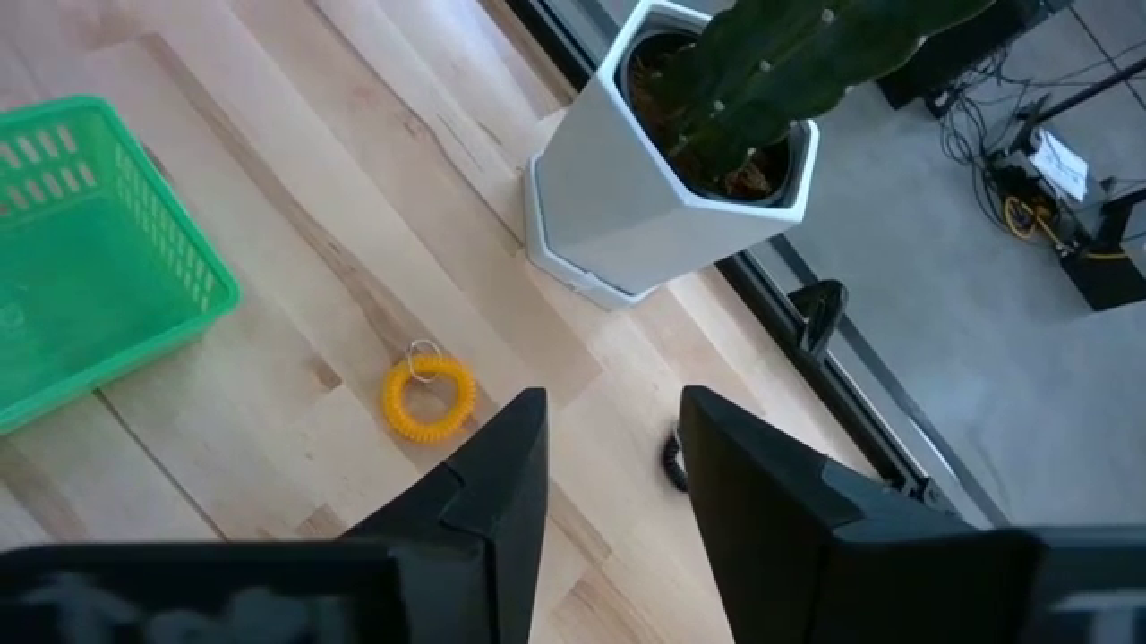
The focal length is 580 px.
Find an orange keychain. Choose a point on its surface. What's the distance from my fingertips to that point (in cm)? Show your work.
Where the fingertips would meet: at (626, 417), depth ≈ 10.9 cm
Orange keychain: at (423, 365), depth ≈ 32.8 cm
Ahead = object depth - fingertip depth = 32.8 - 10.9 = 21.9 cm
Right of the fingertips ≈ -9.3 cm
Down from the fingertips ≈ 0.9 cm
Straight-line distance = sqrt(ahead^2 + right^2 + down^2) = sqrt(21.9^2 + (-9.3)^2 + 0.9^2) = 23.8 cm
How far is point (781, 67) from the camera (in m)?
0.24
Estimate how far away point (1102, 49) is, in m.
3.07
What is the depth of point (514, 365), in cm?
36.0
